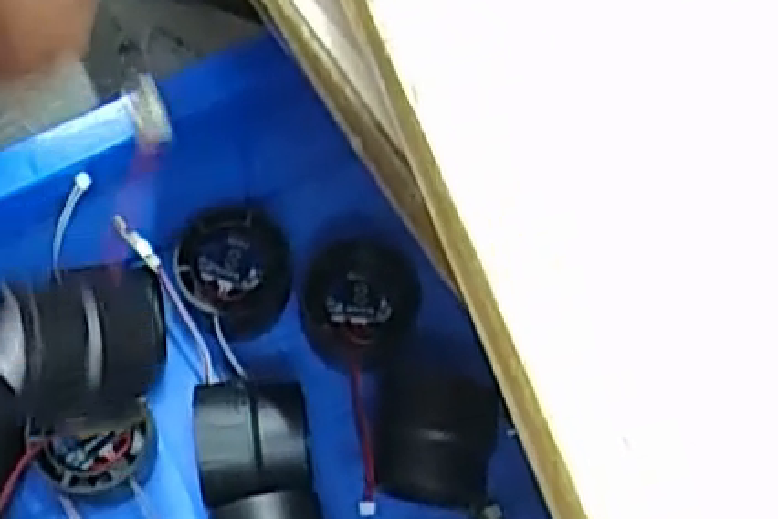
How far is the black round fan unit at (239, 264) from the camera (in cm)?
50.2
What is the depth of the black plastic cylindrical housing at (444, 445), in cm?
46.4
